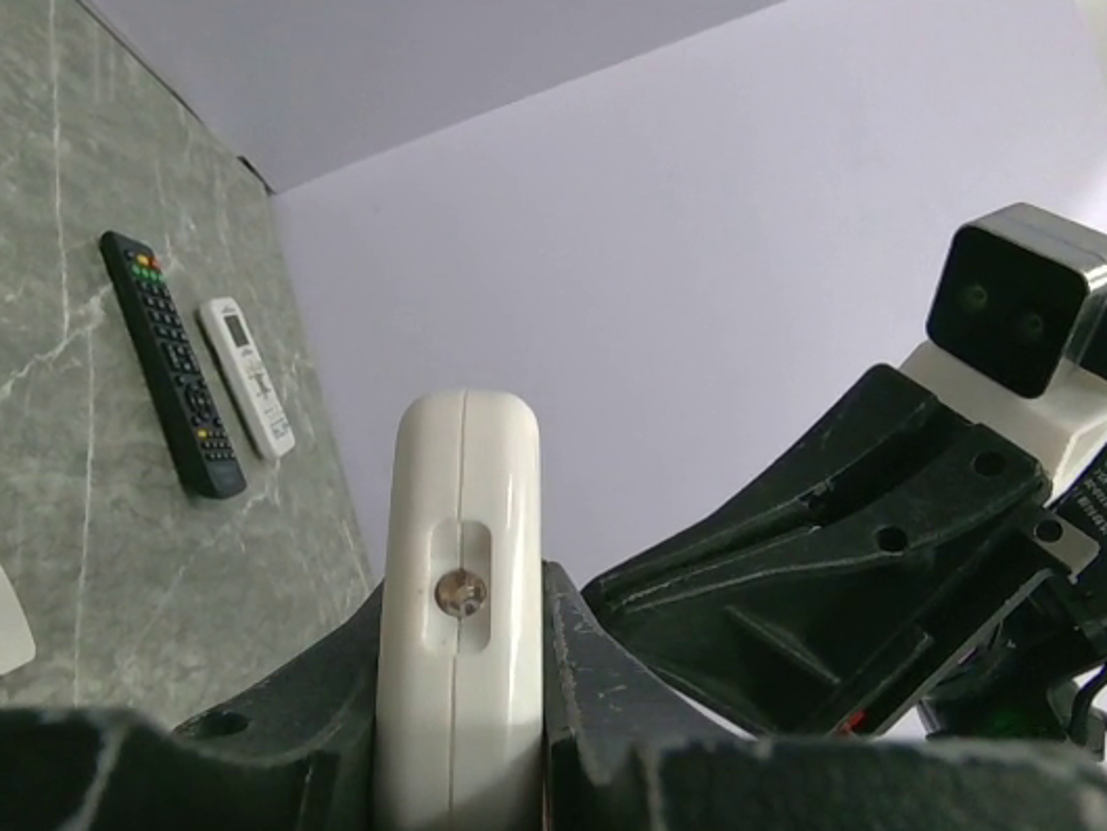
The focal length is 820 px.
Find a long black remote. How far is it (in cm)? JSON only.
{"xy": [186, 412], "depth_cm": 52.7}
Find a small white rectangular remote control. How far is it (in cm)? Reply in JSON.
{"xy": [220, 316], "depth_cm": 63.0}
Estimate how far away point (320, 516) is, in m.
0.754
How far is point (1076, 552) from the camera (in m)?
0.207
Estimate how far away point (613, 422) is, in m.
0.861
